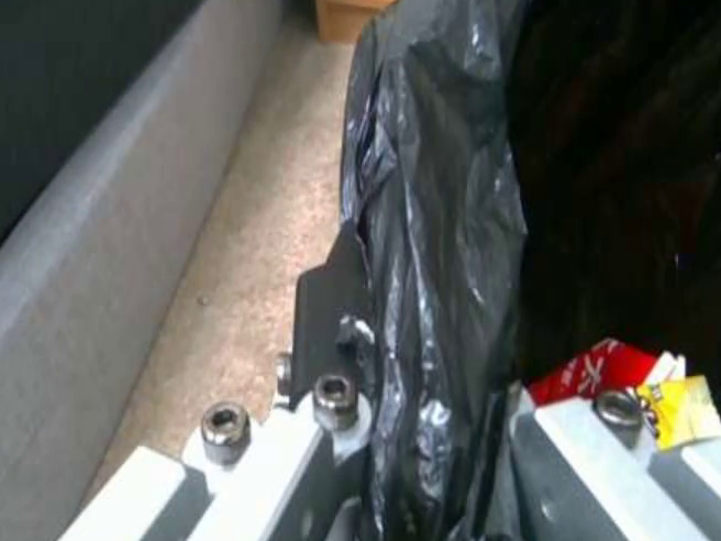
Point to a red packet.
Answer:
[592, 374]

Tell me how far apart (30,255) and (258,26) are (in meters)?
0.456

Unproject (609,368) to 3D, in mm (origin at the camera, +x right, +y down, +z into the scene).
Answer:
(120, 36, 272)

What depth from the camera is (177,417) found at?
485mm

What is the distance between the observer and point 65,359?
401 millimetres

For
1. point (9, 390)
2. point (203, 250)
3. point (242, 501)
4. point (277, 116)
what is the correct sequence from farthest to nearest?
1. point (277, 116)
2. point (203, 250)
3. point (9, 390)
4. point (242, 501)

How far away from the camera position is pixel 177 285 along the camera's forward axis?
571 millimetres

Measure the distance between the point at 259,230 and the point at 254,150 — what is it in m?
0.124

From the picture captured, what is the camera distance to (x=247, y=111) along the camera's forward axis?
752 millimetres

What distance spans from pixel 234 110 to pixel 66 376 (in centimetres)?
35.9

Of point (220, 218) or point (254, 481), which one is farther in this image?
point (220, 218)

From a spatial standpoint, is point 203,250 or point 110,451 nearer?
point 110,451

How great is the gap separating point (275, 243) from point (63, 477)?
0.930 feet

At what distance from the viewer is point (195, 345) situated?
53.0 cm

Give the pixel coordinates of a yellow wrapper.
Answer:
(681, 409)

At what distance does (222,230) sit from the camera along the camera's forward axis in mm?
623

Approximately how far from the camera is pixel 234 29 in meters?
0.653

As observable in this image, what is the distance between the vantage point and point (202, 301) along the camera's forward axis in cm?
56.4

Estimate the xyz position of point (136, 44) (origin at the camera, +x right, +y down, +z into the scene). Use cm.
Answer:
(-20.0, -15.2, 45.7)
